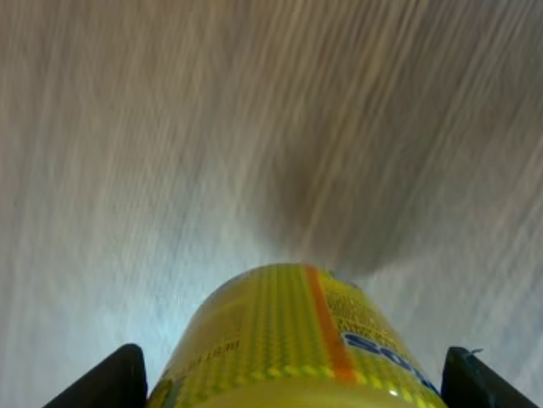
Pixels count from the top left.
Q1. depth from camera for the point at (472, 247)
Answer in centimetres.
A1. 16.9 cm.

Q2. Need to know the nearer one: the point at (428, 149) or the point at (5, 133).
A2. The point at (428, 149).

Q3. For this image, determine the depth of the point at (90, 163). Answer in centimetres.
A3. 18.4 cm.

